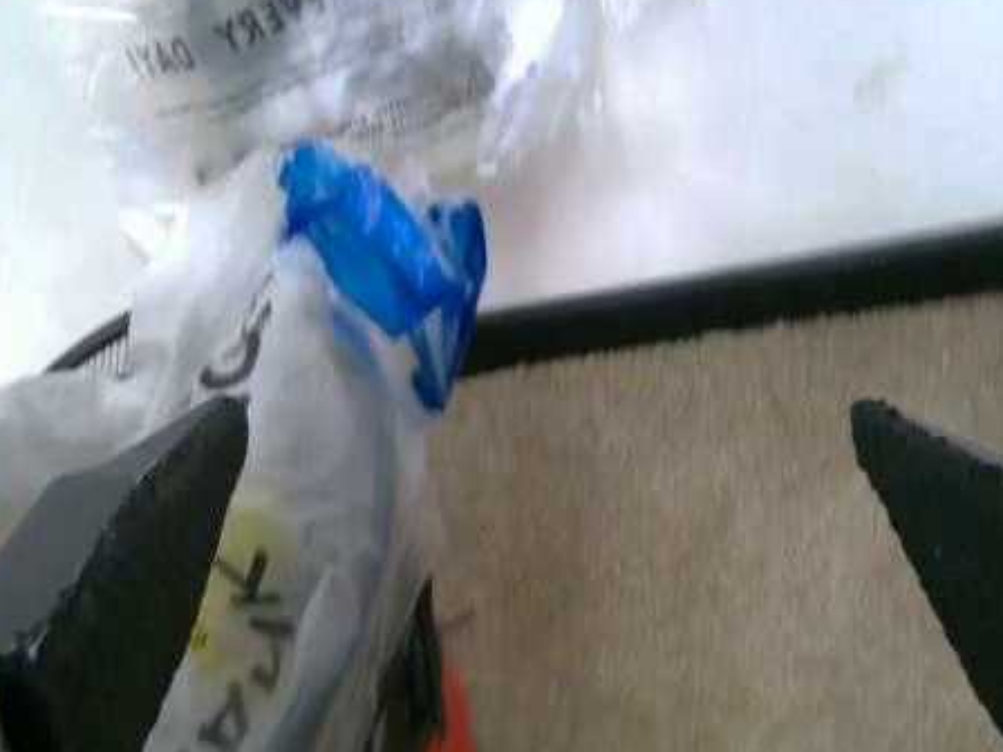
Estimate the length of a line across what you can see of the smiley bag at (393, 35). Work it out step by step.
Physical size ≈ 32.7 cm
Edge pixels: (52, 35), (594, 35)
Size in pixels = 594 − 52 = 542 px
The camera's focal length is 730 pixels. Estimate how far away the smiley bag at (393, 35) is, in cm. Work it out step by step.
Distance from the camera = focal length × physical size ÷ size in pixels = 730 × 32.7 ÷ 542 = 44.0 cm
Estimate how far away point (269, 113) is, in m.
0.441
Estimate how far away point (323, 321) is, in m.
0.304
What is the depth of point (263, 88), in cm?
43.5
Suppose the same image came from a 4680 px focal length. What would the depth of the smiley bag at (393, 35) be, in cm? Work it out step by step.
Distance from the camera = focal length × physical size ÷ size in pixels = 4680 × 32.7 ÷ 542 = 282.4 cm
